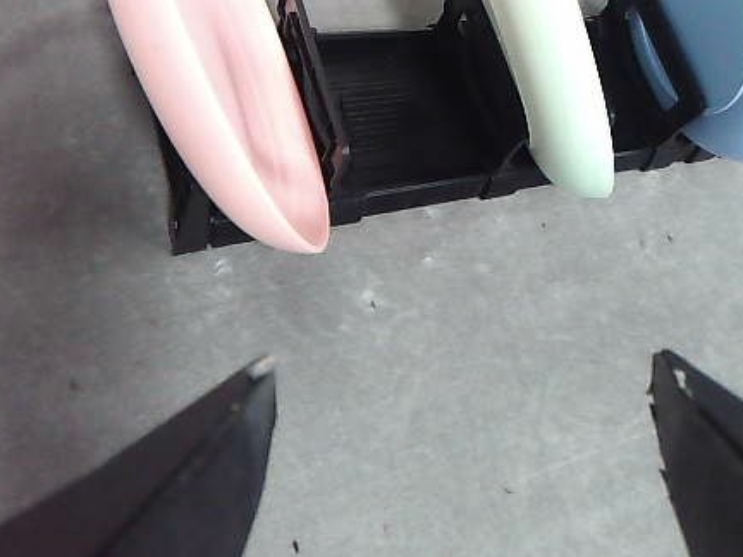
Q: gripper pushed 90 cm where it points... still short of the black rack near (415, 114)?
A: Nope.
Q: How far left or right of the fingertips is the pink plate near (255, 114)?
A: Something like 10.5 cm to the left.
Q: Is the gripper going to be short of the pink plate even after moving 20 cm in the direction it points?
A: Yep.
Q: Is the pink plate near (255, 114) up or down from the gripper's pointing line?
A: Move the gripper down.
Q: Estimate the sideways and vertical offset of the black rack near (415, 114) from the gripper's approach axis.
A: You'd move 3.2 cm to the left and 5.3 cm down.
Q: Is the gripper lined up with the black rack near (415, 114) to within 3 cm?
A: Nope.
